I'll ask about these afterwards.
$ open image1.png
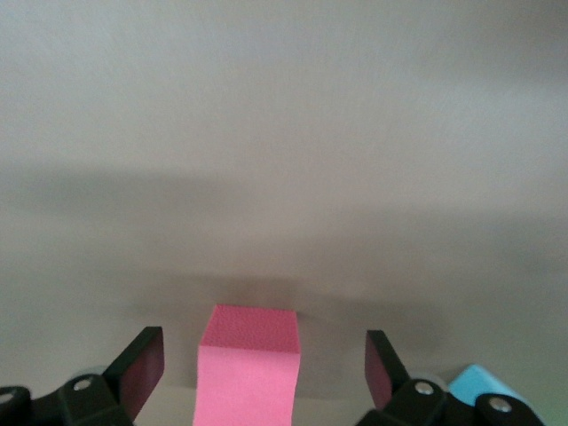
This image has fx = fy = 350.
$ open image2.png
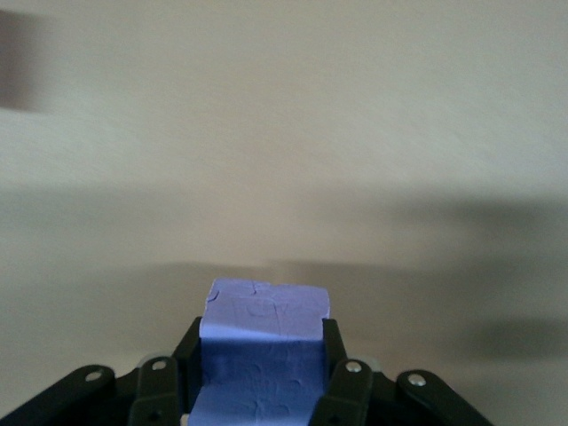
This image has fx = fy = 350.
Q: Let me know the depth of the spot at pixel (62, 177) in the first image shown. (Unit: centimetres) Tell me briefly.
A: Close to 17.1 cm.
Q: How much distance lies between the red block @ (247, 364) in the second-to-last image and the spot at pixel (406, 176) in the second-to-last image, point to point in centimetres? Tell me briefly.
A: About 11.7 cm apart.
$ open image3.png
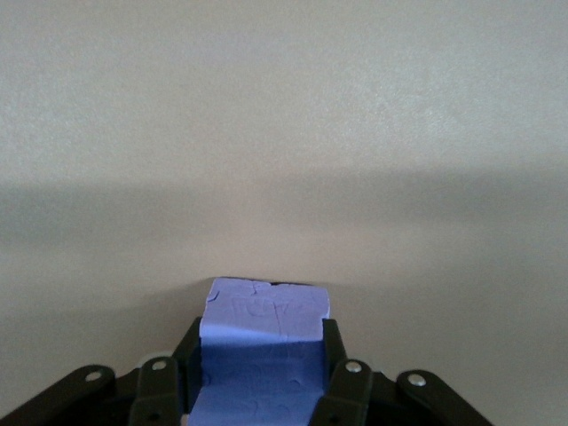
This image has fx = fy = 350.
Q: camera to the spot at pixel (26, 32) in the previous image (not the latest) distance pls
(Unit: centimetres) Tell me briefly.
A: Depth: 22.8 cm.
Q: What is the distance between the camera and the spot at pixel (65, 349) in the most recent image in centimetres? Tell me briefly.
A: Close to 18.1 cm.
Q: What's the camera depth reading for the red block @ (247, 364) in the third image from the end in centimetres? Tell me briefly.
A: Roughly 15.3 cm from the viewpoint.
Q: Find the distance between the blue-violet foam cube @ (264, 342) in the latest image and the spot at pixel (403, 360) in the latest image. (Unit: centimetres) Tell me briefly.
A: 11.9 cm
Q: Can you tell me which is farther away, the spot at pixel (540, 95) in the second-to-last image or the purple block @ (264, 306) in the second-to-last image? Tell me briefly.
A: Looks like the spot at pixel (540, 95) in the second-to-last image.
